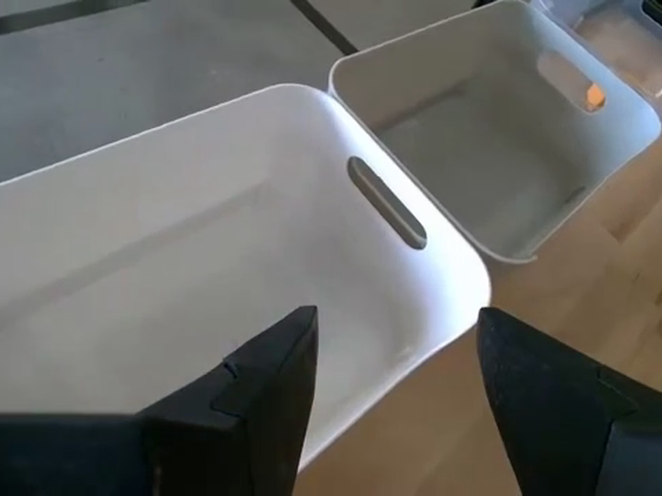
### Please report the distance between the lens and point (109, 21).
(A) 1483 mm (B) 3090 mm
(A)

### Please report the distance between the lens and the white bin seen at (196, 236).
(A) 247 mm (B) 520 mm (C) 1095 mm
(A)

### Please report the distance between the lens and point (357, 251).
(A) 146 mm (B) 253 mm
(B)

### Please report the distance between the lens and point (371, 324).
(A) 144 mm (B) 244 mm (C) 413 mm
(B)

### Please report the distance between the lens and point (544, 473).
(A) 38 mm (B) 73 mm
(B)

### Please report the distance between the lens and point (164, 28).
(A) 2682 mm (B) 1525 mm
(B)

